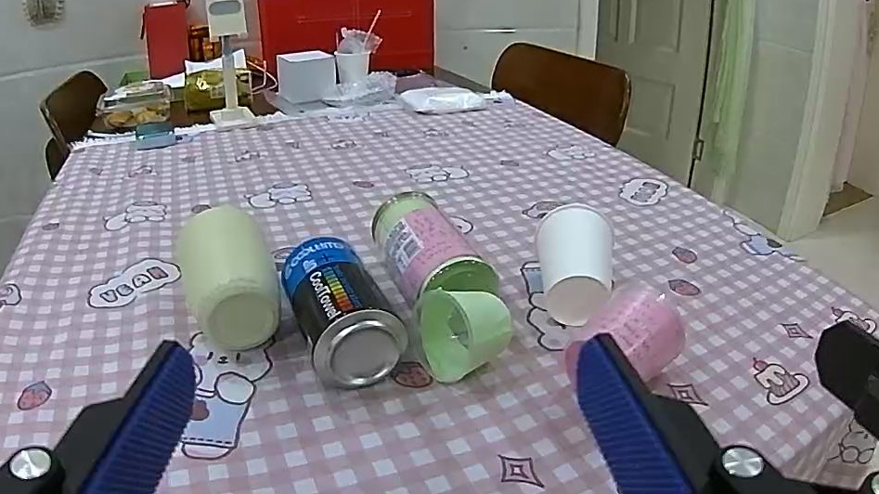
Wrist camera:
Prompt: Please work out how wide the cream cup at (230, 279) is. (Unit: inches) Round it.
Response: Looks like 3 in.

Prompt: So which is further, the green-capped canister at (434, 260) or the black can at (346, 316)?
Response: The green-capped canister is deeper.

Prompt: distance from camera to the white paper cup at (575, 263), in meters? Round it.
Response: Somewhere near 0.42 m.

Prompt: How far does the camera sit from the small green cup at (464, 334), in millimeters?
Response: That's 359 mm.

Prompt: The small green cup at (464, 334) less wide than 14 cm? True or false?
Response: true

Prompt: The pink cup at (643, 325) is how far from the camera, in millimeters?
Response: Around 338 mm.

